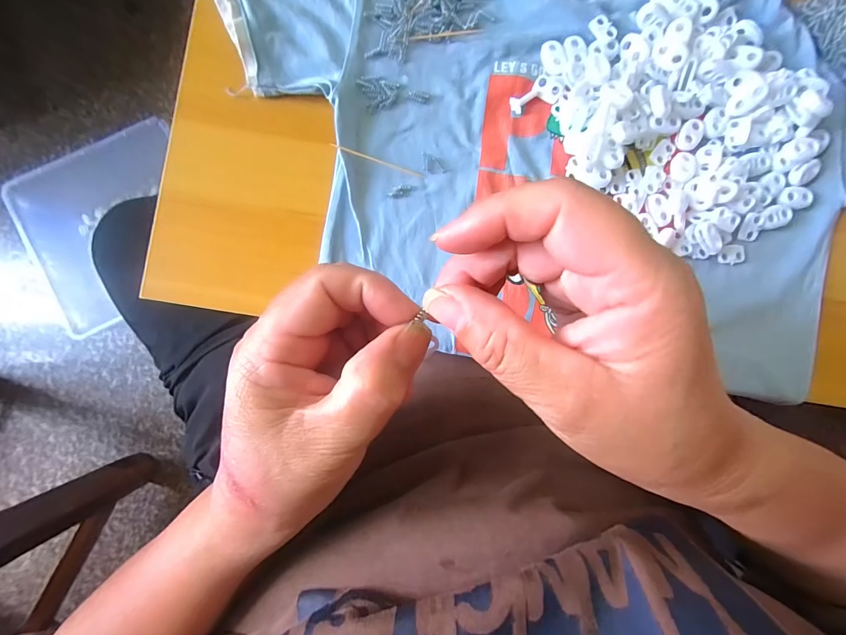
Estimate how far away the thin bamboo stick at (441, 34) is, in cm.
24.1
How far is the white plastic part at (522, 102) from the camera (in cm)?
24.2
